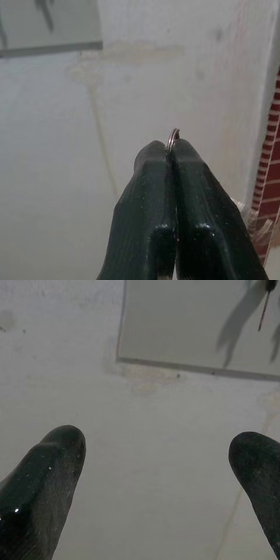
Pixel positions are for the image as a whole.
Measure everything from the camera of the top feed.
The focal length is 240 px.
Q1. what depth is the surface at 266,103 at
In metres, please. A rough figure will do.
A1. 0.37

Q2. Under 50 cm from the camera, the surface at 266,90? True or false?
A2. True

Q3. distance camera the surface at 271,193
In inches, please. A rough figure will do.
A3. 18

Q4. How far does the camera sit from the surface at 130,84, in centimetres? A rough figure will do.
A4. 35

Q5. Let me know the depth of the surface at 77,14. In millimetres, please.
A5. 295

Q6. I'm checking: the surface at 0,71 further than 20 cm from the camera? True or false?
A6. True

